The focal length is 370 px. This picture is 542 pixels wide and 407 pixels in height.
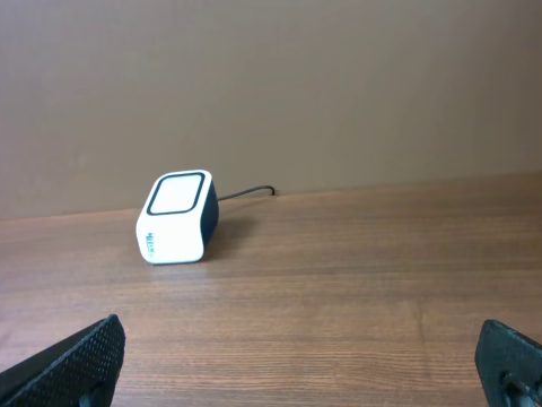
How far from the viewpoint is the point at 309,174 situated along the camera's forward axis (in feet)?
2.073

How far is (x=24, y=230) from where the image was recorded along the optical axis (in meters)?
0.706

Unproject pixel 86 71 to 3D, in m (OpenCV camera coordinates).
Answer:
(-0.296, -0.212, 0.612)

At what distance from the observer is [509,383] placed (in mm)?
77

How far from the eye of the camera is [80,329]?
41.6 cm

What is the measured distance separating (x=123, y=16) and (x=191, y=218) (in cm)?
33.3

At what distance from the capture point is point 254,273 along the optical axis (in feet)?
1.490

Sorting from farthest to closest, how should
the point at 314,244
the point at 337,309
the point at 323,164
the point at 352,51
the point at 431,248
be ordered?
the point at 323,164, the point at 352,51, the point at 314,244, the point at 431,248, the point at 337,309

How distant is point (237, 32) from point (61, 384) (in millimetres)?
555

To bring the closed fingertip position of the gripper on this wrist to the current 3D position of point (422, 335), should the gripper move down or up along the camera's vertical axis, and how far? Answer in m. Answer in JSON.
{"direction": "down", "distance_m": 0.083}

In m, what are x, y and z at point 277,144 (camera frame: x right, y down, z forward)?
(0.012, -0.099, 0.616)

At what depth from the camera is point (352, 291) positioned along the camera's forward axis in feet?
1.277

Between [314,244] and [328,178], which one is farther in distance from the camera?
[328,178]

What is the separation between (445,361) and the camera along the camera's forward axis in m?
0.288

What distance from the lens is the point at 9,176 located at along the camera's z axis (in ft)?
2.383

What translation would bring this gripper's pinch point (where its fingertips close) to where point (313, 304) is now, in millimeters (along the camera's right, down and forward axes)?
(37, 71, 286)

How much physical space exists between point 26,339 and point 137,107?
14.71 inches

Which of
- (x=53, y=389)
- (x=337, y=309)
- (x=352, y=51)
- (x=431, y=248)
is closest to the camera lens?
(x=53, y=389)

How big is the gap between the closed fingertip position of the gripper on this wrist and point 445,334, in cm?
27.5

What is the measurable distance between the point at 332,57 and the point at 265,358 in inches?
16.86

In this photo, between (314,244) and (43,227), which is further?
(43,227)

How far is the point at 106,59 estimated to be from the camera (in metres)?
0.598

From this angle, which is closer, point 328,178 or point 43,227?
point 328,178

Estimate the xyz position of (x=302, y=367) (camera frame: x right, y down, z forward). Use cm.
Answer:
(2.7, 14.1, 31.2)

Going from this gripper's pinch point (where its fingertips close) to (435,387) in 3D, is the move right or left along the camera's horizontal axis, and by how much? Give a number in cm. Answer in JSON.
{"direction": "right", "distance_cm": 11.8}

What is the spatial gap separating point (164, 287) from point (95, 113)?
14.01 inches

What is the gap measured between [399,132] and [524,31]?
8.61 inches
